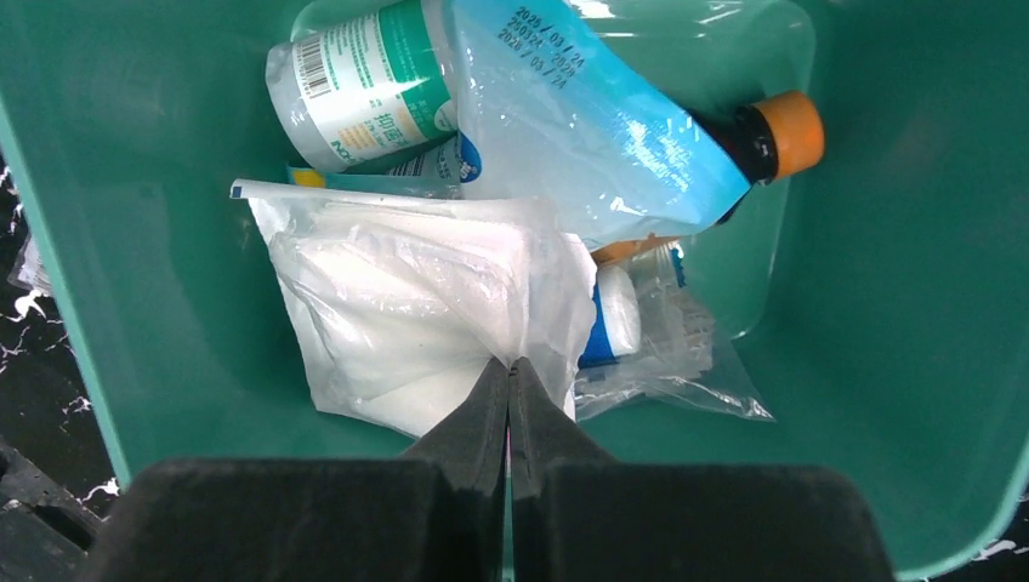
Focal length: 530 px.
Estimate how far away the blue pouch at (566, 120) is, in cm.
13.3
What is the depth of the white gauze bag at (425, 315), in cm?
15.9
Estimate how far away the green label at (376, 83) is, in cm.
16.6
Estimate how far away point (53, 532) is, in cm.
30.4
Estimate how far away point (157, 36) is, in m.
0.13
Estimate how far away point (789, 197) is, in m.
0.21
